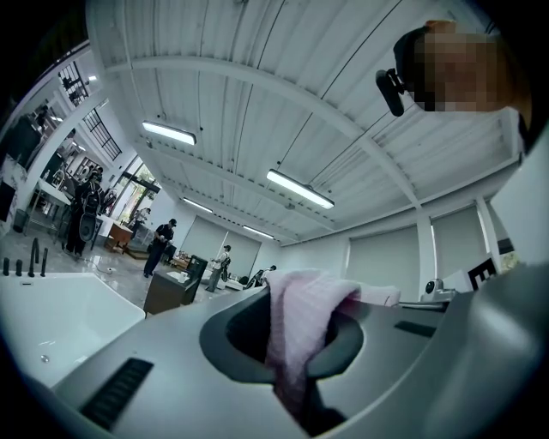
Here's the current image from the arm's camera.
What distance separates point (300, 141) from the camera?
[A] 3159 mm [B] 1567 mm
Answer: B
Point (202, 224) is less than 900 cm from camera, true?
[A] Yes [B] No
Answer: A
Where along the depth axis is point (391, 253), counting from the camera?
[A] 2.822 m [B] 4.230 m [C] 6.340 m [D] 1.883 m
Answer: D
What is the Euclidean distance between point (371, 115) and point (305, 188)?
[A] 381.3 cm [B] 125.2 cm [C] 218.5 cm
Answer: B
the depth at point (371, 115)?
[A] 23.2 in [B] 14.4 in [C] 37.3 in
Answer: C
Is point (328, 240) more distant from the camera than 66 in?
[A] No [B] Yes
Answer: B
